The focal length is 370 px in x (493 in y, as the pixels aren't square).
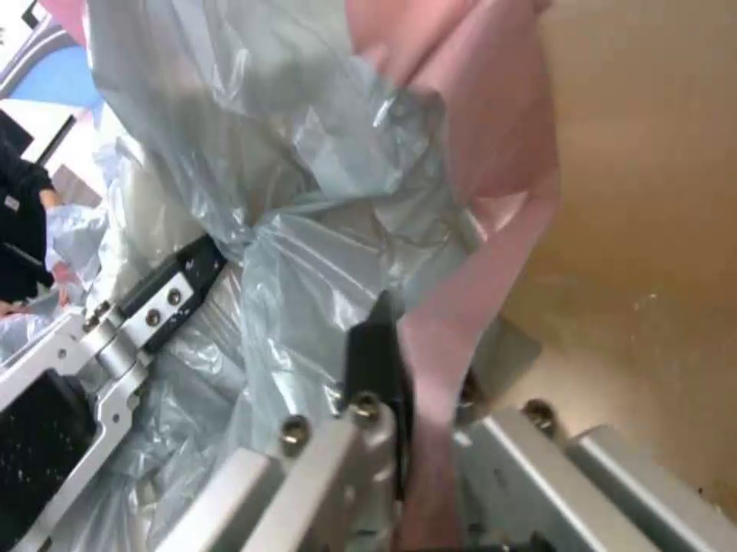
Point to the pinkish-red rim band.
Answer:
(453, 321)

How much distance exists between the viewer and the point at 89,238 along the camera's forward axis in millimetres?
930
